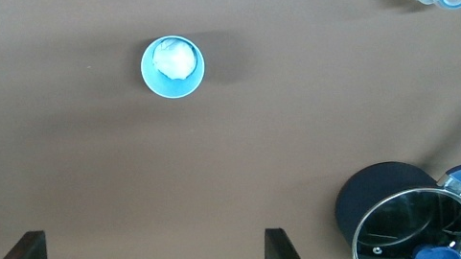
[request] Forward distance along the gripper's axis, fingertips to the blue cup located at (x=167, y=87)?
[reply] 35.0 centimetres
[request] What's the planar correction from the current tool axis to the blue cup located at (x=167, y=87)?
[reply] 0.6 centimetres left, 3.5 centimetres up
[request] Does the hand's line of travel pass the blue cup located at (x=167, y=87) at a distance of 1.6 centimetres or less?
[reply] no
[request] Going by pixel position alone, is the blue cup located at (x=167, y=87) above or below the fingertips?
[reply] above
